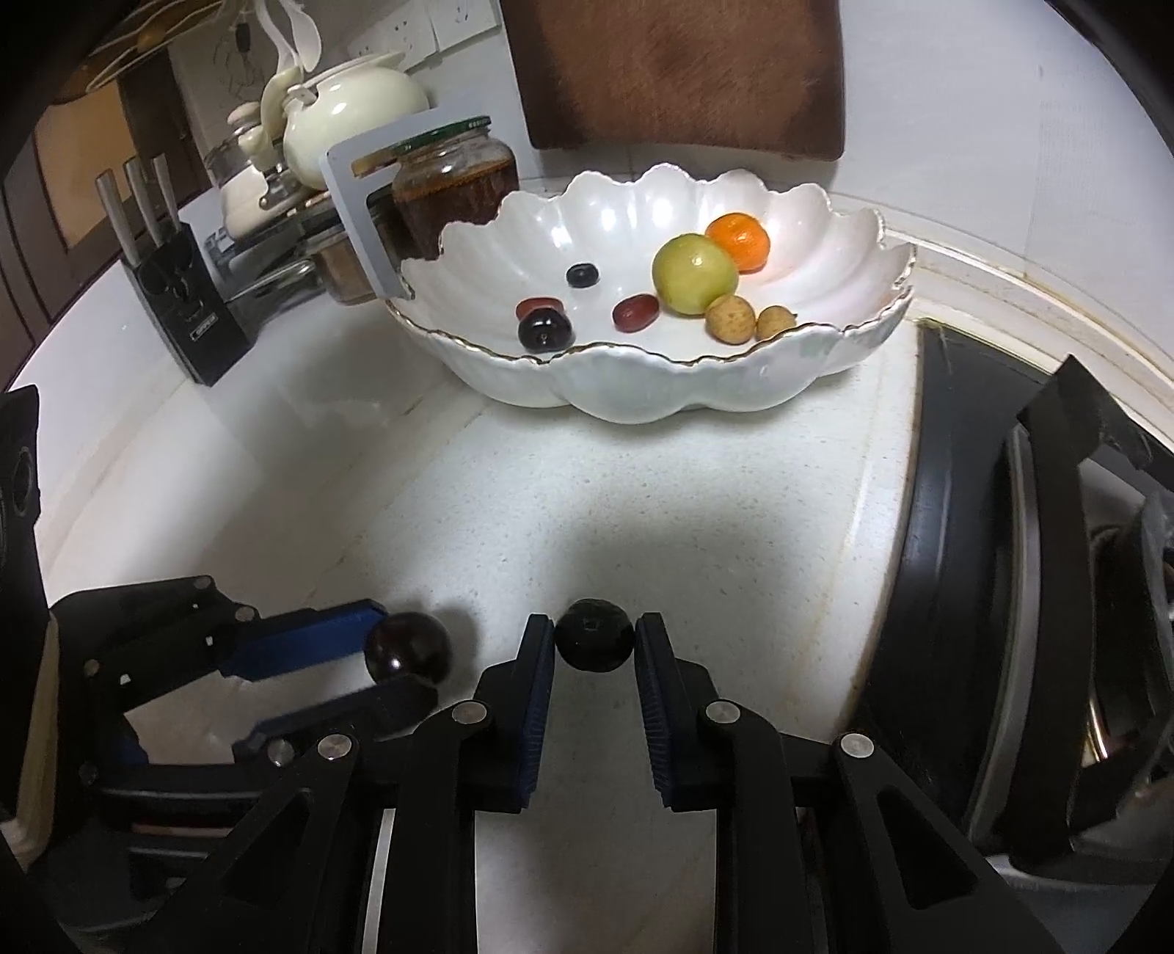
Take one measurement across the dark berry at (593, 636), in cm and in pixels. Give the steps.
Actual span ~ 2.0 cm
Endpoints: (593, 599), (593, 671)
Span in pixels = 671 - 599 = 72 px
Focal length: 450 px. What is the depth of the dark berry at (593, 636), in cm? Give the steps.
Depth = focal length * actual span / span in pixels = 450 * 2.0 / 72 = 12.5 cm
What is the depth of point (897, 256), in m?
0.163
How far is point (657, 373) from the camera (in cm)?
13.1
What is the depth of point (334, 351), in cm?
33.6
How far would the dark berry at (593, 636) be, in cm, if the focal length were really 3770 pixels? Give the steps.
Depth = focal length * actual span / span in pixels = 3770 * 2.0 / 72 = 104.7 cm
